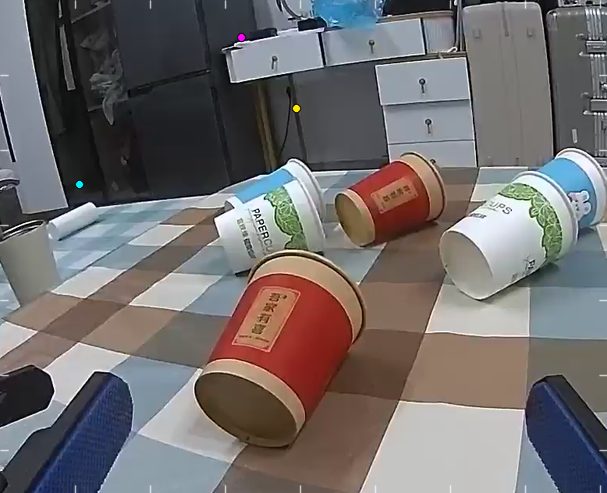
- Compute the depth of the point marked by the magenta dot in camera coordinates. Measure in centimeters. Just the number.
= 223
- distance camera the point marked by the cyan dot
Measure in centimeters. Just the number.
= 286
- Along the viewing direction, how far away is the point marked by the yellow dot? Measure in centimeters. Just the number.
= 242
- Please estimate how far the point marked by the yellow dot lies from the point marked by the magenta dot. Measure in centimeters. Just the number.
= 47
